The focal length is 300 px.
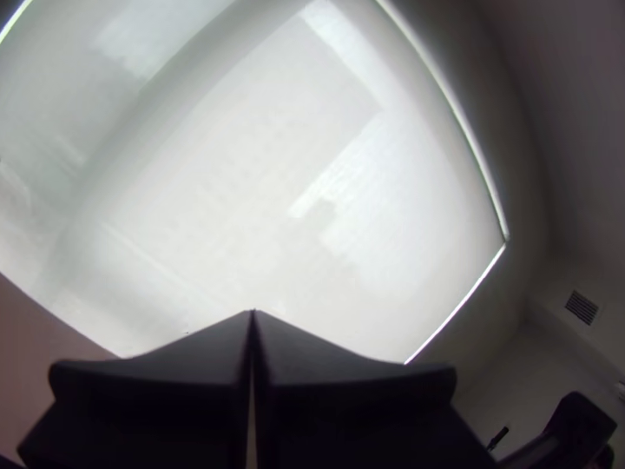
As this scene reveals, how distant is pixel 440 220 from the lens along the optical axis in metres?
1.096

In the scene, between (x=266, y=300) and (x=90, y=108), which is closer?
(x=90, y=108)

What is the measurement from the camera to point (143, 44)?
0.529 m

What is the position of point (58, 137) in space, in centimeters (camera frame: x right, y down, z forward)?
(-59.2, -24.5, 49.8)

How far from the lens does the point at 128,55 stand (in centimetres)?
51.9

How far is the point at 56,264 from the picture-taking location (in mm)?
576

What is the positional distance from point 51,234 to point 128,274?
24.7 cm

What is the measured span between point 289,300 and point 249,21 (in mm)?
816

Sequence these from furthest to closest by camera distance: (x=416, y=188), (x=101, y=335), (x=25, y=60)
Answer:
1. (x=416, y=188)
2. (x=101, y=335)
3. (x=25, y=60)

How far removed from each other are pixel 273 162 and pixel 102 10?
2.047ft

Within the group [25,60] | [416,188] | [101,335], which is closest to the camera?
[25,60]

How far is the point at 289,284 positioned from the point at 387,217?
39.0 cm

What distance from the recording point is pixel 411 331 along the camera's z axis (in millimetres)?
1231

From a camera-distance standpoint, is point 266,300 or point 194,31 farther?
point 266,300

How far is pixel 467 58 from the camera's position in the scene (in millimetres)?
867

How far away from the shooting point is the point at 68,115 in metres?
0.494

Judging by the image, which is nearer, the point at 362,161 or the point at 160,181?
the point at 160,181

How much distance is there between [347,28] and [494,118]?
0.698 metres

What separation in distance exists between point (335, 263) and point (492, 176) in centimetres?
81.1

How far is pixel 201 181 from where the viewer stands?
0.699 metres

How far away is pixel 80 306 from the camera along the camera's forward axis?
634 mm

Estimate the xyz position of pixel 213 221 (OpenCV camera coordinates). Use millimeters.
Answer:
(-253, -33, 745)

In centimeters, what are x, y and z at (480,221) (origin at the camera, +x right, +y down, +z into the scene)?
(77.6, -6.3, 121.6)
